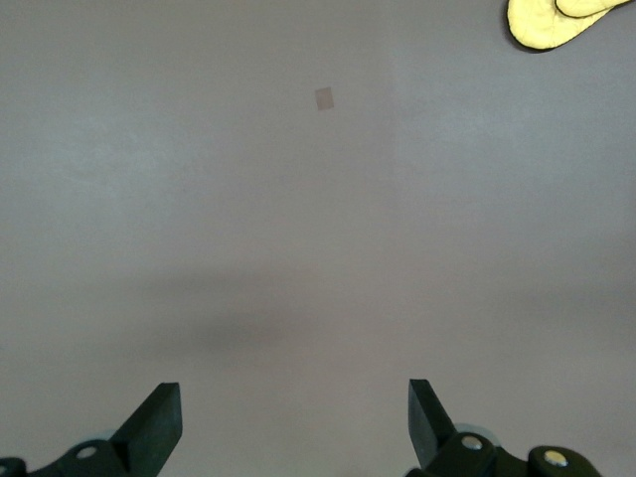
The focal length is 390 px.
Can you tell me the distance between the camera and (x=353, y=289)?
58.9 centimetres

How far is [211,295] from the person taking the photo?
606 mm

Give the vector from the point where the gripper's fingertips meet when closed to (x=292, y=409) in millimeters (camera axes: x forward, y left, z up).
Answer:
(459, 36, -209)

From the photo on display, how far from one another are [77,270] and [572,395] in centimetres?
80.6

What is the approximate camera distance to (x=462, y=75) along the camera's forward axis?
539 millimetres

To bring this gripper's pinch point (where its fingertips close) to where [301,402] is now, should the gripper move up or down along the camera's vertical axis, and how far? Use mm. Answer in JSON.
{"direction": "down", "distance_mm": 197}

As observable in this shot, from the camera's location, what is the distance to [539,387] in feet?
1.937

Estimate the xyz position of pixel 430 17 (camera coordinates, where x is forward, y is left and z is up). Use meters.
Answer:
(0.532, -0.153, 0.314)

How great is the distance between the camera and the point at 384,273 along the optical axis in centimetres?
58.3

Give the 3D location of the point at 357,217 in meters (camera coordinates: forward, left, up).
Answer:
(0.574, -0.054, 0.038)

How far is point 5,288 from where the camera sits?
2.066ft

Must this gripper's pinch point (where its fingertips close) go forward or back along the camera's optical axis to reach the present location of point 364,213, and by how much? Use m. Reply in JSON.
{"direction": "forward", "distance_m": 0.408}

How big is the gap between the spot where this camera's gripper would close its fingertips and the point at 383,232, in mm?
430

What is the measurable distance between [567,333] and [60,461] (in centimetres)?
65.4

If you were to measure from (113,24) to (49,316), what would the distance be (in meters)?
0.472

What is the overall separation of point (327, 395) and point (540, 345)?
0.337m

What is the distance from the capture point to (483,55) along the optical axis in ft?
1.751

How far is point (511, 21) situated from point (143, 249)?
2.059 feet

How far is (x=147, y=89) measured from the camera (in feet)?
1.874

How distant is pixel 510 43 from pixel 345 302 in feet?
1.432

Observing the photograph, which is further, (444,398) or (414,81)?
(444,398)

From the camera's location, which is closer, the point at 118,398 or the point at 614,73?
the point at 614,73

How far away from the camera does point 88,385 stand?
2.110ft

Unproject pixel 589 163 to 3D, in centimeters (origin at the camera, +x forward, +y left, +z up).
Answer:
(54.2, -38.2, 11.3)

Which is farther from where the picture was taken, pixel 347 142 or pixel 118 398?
pixel 118 398
